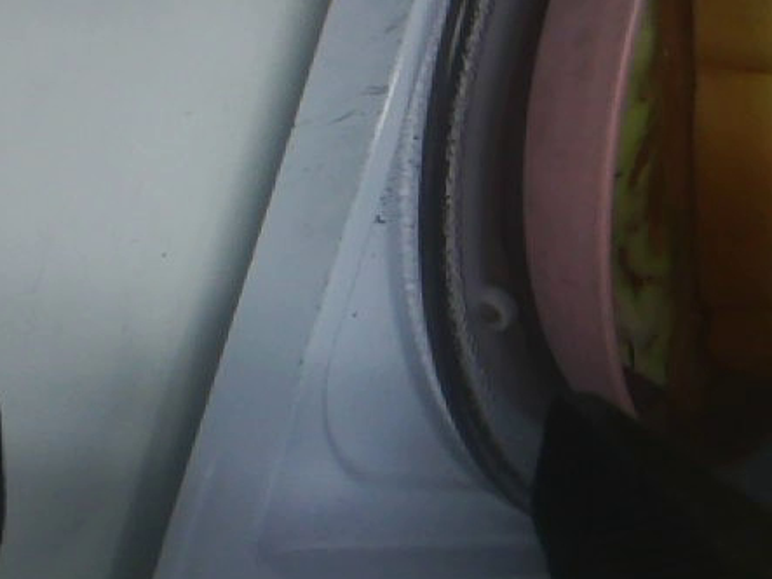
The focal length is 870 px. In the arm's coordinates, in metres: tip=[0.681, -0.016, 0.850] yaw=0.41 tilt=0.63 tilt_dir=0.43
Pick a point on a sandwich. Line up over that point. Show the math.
Sandwich: at (743, 126)
Where the gripper would land: (4, 246)
Gap right in the image ≈ 0.148 m
Gap up in the image ≈ 0.025 m
Image right, in the arm's axes = (cos(yaw), sin(yaw)) = (cos(0.41), sin(0.41)) = (0.917, 0.399)
Image up, in the arm's axes = (-sin(yaw), cos(yaw)) = (-0.399, 0.917)
Move = gap right × image right + gap up × image up = 0.148 × (0.917, 0.399) + 0.025 × (-0.399, 0.917) = (0.126, 0.082) m
Target = tip + move = (0.681, -0.016) + (0.126, 0.082) = (0.807, 0.066) m
Distance to move = √(0.126² + 0.082²) = 0.150 m
Already lined up (within 0.02 m)? 0.150 ≥ 0.02, so no
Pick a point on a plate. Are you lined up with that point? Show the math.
Plate: at (586, 159)
Where the gripper would land: (4, 246)
Gap right in the image ≈ 0.103 m
Gap up in the image ≈ 0.021 m
Image right, in the arm's axes = (cos(yaw), sin(yaw)) = (cos(0.41), sin(0.41)) = (0.917, 0.399)
Image up, in the arm's axes = (-sin(yaw), cos(yaw)) = (-0.399, 0.917)
Move = gap right × image right + gap up × image up = 0.103 × (0.917, 0.399) + 0.021 × (-0.399, 0.917) = (0.086, 0.060) m
Target = tip + move = (0.681, -0.016) + (0.086, 0.060) = (0.767, 0.044) m
Distance to move = √(0.086² + 0.060²) = 0.105 m
Lined up (within 0.02 m)? 0.105 ≥ 0.02, so no
